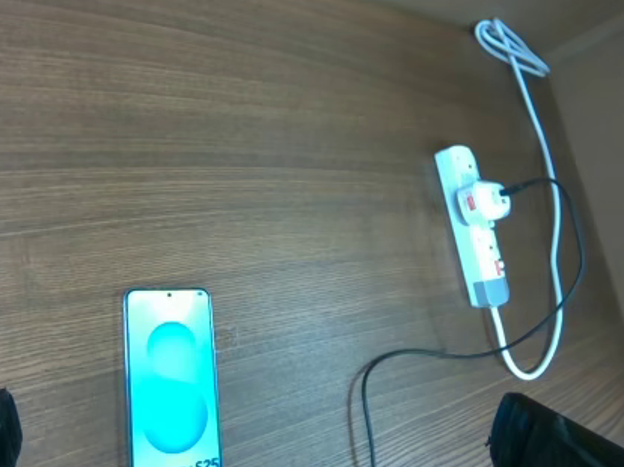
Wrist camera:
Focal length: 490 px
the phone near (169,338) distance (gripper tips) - 28 cm
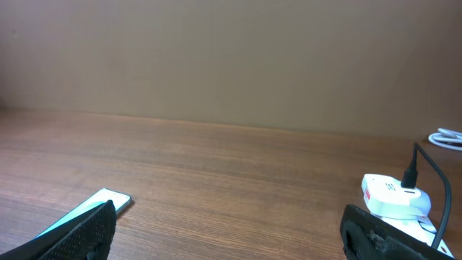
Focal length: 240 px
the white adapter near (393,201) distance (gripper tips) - 29 cm
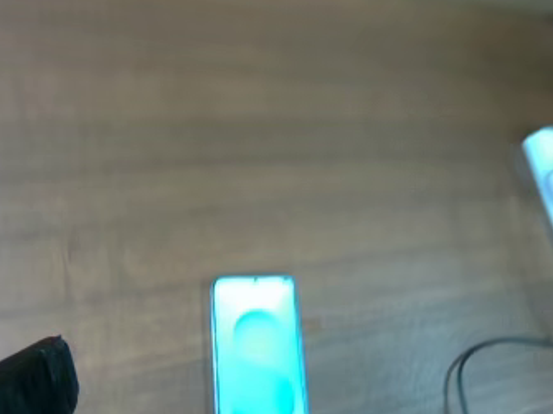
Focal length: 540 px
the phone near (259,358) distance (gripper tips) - 34 cm
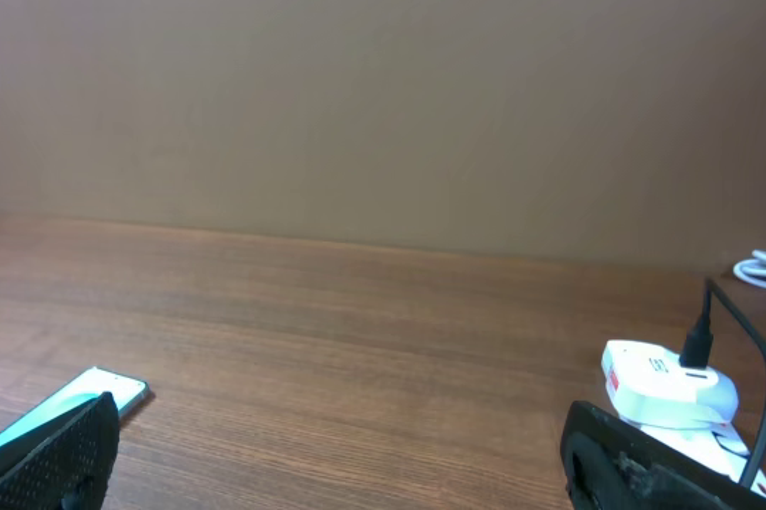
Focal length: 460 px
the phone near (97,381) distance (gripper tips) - 36 cm
